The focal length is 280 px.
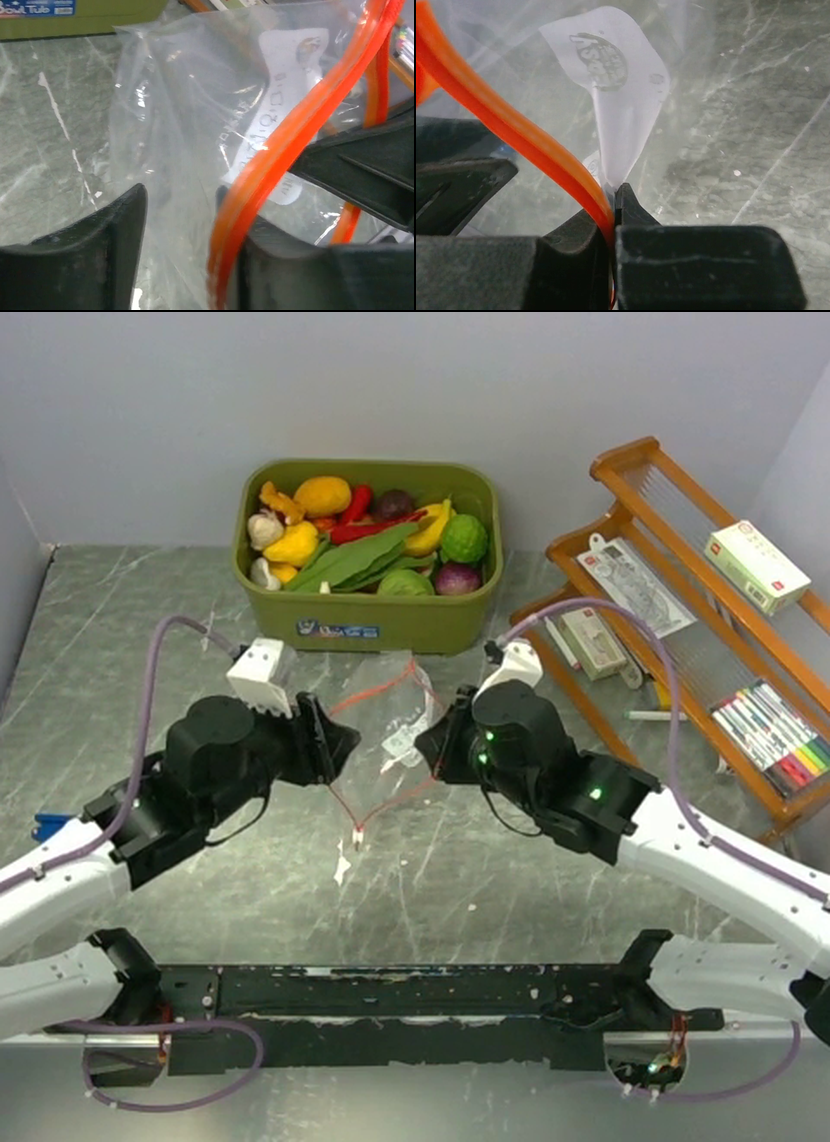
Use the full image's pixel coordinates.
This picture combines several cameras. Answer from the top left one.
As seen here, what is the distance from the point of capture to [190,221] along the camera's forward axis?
0.372 metres

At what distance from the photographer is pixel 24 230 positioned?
28.4 cm

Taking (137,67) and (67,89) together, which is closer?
(67,89)

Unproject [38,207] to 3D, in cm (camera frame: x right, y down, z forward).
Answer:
(-18.6, 5.8, 29.7)

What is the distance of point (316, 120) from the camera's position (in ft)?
0.346

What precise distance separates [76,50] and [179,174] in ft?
0.740

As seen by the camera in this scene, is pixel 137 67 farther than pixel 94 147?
Yes

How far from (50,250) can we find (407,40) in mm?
593

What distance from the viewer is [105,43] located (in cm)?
40.5

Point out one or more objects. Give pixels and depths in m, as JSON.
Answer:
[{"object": "zipper", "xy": [280, 148], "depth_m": 0.102}]

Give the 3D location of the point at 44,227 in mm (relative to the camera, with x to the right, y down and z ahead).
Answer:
(-177, 80, 293)

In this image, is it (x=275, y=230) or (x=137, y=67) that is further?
(x=137, y=67)

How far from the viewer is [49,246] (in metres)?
0.068

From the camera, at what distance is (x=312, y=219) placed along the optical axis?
475 mm

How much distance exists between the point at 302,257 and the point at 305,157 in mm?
153

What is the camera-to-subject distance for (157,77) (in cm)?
41.4

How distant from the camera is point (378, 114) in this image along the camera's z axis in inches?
6.70

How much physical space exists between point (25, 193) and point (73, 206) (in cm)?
5.1
